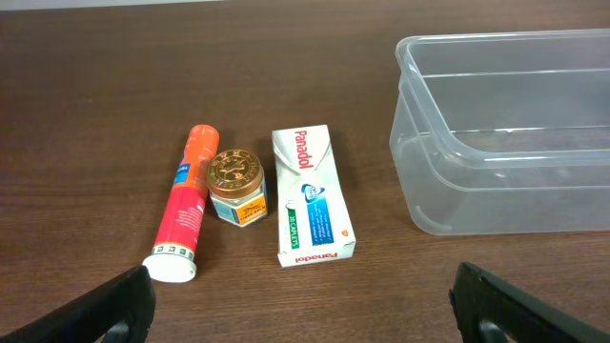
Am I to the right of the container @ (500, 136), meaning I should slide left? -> No
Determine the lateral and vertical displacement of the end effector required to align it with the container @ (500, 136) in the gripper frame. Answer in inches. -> Right by 7.7 in, down by 1.3 in
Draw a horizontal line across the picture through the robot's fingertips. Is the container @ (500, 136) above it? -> Yes
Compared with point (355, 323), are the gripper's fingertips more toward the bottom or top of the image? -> Top
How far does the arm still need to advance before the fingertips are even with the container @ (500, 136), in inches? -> 8.8 in
